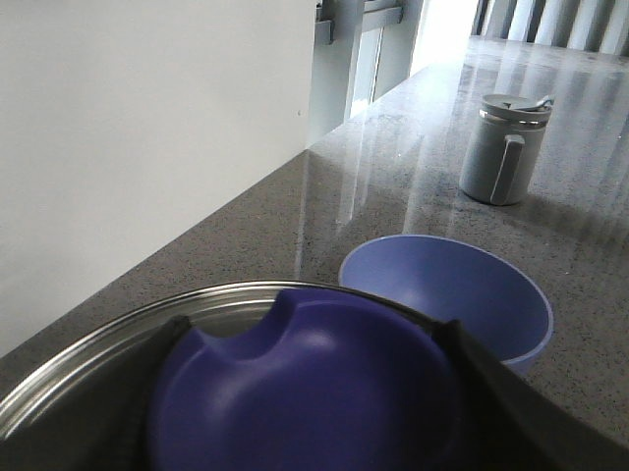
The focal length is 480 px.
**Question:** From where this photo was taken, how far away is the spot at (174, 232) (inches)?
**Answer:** Approximately 18.7 in.

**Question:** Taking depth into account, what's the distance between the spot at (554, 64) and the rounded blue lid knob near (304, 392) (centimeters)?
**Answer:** Approximately 179.2 cm.

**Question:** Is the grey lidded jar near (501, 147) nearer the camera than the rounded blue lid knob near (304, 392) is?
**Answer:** Nope.

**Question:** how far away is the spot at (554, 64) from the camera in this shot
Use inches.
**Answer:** Approximately 63.3 in.

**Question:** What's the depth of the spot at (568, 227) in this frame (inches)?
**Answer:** Approximately 23.1 in.

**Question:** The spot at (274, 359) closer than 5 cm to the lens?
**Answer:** Nope.

